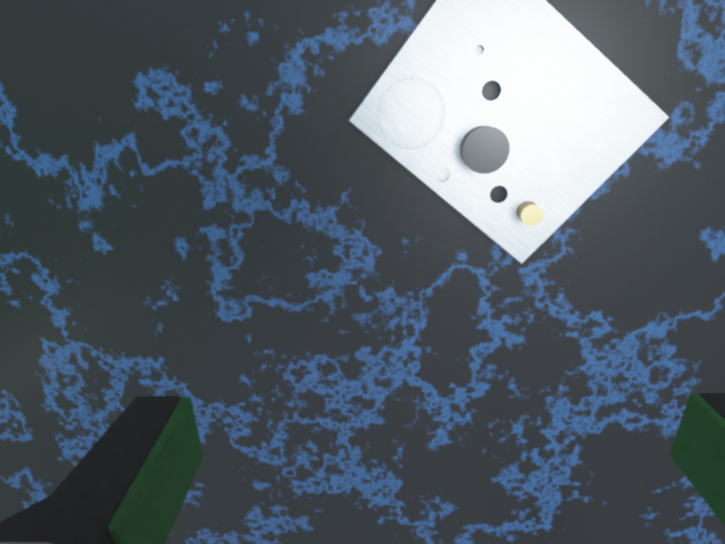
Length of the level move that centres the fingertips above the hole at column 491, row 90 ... 7.4 centimeters
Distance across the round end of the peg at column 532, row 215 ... 1.5 centimeters
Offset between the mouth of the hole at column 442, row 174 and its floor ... 0.3 centimeters
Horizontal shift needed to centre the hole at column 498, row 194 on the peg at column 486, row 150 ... 3.3 centimeters
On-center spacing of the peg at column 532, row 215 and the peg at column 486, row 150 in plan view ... 5.4 centimeters
